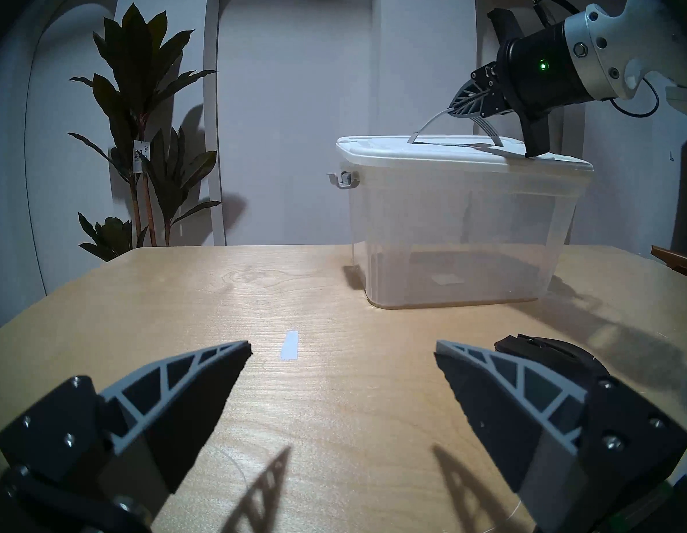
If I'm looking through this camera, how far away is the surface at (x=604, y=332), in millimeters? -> Roughly 259 millimeters.
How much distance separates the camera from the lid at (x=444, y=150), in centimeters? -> Roughly 26.1 centimeters.
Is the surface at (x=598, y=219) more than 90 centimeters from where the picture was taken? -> Yes.
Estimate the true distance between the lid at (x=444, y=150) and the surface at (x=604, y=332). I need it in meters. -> Roughly 0.264 meters.
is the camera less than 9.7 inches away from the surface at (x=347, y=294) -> No.
